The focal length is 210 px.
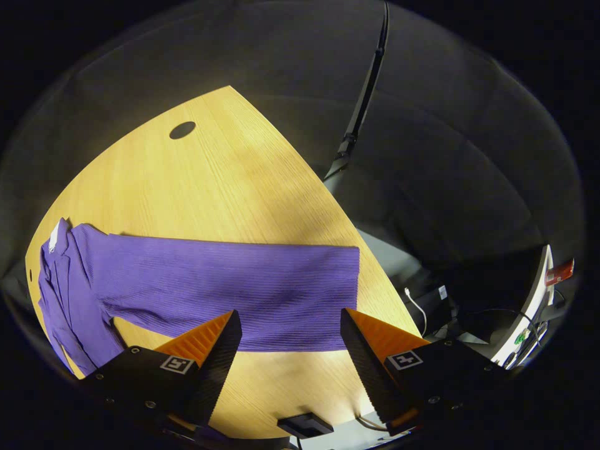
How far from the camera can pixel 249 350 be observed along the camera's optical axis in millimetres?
166

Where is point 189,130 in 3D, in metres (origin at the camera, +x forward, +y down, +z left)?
(0.284, -0.196, 0.193)

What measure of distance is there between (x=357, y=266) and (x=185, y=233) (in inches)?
8.04

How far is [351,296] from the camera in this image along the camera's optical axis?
7.67 inches

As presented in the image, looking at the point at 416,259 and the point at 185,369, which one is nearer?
the point at 185,369

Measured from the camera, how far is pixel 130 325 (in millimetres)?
159

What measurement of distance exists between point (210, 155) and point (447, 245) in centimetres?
90.0

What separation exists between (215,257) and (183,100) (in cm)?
42.6

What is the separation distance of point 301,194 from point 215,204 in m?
0.107

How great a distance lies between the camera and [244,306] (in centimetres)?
18.5

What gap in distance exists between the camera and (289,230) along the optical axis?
225 mm

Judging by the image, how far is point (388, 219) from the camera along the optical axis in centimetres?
88.1

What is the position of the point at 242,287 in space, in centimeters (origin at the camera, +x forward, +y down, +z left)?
(19.3, 7.4, 5.9)

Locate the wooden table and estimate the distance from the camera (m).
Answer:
(209, 181), 0.244 m

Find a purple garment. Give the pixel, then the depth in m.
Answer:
(209,294), 0.188 m

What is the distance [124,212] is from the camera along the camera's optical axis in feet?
0.721

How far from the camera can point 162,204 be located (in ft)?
0.750

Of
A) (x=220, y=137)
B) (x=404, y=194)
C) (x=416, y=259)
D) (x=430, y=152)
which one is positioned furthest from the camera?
(x=416, y=259)

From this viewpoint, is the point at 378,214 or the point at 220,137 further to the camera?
the point at 378,214
